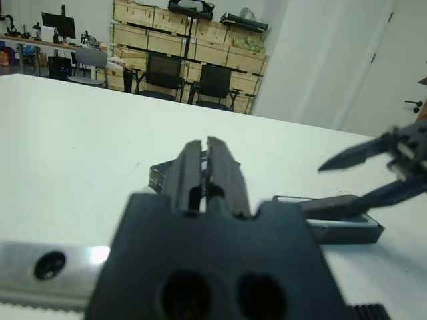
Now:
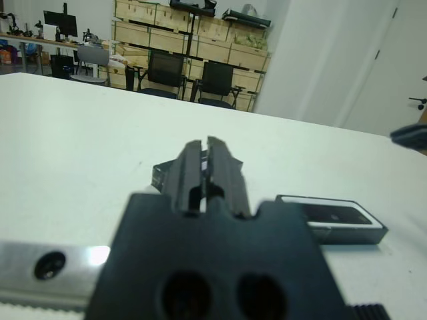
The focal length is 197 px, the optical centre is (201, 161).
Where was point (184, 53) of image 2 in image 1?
[182, 55]
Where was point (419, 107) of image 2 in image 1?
[415, 110]
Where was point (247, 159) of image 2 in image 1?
[244, 160]
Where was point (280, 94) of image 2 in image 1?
[277, 96]
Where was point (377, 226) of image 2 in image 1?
[373, 224]
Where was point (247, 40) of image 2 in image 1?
[245, 43]
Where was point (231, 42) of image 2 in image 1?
[228, 45]
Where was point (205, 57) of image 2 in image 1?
[203, 59]
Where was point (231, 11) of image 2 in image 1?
[229, 15]
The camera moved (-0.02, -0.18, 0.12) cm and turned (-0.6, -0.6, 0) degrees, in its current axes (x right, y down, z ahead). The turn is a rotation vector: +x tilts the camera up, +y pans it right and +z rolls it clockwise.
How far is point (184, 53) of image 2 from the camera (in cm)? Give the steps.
Same point in image 1: (182, 55)
Lens distortion: small
Without the rotation = (182, 55) rotated by (0.6, 0.6, 0) degrees = (184, 52)
Parallax in y = 52 − 53 = -1 px, too small to triangulate
Depth ≈ 305.3 cm
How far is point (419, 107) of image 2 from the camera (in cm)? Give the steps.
Same point in image 1: (415, 110)
Lens distortion: too large to triangulate
Depth ≈ 177.1 cm
